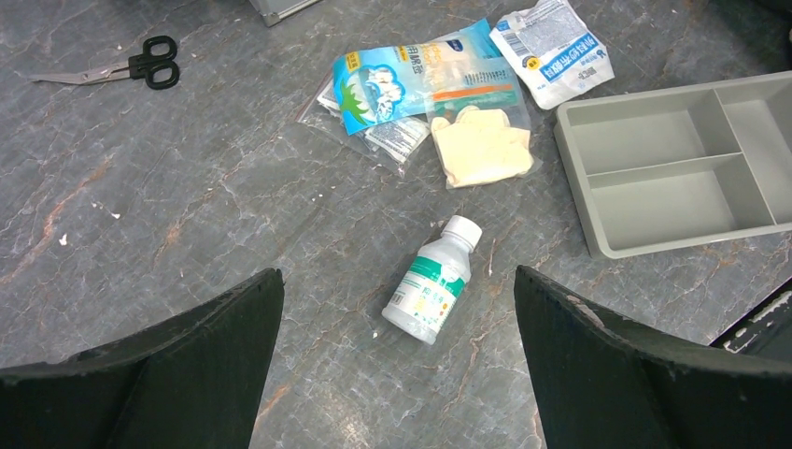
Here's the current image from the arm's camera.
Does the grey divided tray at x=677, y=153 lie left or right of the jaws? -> right
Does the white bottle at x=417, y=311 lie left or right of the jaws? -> right
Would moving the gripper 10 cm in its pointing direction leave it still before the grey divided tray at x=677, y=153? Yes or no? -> yes
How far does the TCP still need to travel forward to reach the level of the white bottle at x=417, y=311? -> 5.8 cm
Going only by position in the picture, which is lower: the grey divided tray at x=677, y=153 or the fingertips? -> the fingertips
